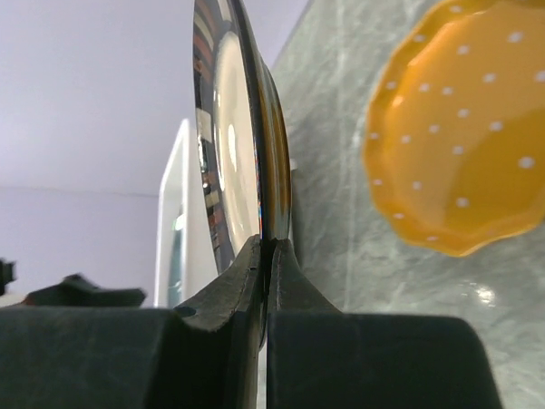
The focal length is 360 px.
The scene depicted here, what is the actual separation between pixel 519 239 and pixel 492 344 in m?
0.07

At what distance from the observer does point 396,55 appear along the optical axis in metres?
0.32

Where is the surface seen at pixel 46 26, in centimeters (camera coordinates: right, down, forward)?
(-35.4, -27.9, 55.8)

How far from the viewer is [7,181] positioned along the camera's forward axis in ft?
3.10

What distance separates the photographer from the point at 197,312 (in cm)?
7.3

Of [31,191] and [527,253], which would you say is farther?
[31,191]

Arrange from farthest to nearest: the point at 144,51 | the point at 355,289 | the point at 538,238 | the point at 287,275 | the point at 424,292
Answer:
the point at 144,51
the point at 355,289
the point at 424,292
the point at 538,238
the point at 287,275

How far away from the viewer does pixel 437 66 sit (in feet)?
0.95

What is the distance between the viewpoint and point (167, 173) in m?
0.64

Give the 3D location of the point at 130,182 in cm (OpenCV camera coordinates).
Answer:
(-40.7, -6.3, 102.7)

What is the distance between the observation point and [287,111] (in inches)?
23.22

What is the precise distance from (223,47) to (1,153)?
0.86m

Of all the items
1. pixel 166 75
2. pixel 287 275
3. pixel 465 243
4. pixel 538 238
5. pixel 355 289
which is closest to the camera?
pixel 287 275

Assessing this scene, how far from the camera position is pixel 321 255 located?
45.4cm

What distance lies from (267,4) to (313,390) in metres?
0.64

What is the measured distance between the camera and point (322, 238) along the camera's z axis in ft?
1.50

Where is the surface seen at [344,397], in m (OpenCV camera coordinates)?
(0.006, 0.016, 0.029)

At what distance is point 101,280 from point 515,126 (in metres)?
0.99

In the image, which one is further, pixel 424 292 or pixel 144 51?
pixel 144 51

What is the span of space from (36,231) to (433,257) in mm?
1001

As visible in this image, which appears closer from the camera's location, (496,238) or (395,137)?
(496,238)

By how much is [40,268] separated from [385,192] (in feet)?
3.05

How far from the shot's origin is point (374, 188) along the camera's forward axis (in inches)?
13.05
